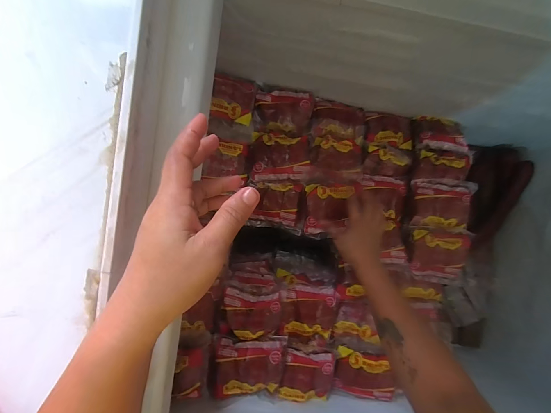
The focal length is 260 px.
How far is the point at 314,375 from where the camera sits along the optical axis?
19.41 inches

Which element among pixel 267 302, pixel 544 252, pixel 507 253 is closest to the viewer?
pixel 267 302

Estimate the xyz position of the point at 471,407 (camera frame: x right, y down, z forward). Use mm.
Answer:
(223, 229, 296)

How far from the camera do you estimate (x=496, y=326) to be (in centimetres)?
71.2

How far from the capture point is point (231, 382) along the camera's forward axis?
473mm

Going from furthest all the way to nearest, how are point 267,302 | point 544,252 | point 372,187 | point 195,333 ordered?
point 544,252 → point 372,187 → point 267,302 → point 195,333

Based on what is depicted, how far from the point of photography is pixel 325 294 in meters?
0.53

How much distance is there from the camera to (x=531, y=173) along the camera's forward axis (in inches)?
26.75

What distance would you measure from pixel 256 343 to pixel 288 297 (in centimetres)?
10.2

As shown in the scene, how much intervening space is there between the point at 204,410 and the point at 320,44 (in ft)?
2.11

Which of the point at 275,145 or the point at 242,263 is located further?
the point at 242,263

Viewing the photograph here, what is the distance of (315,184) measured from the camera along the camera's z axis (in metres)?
0.53

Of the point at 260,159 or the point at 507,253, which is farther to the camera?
the point at 507,253

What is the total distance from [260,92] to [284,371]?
1.806 ft

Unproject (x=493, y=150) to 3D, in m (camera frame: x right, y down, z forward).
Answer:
(0.626, -0.161, 0.749)

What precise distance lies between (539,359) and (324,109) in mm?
774

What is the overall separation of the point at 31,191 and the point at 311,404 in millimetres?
547

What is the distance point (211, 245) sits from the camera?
16.9 centimetres

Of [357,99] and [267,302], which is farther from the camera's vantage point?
[357,99]

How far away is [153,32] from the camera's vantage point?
22.8 cm

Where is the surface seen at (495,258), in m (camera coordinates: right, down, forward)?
(0.624, 0.147, 0.739)

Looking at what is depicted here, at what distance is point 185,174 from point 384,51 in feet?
1.25

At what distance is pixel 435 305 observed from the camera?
57.5 centimetres
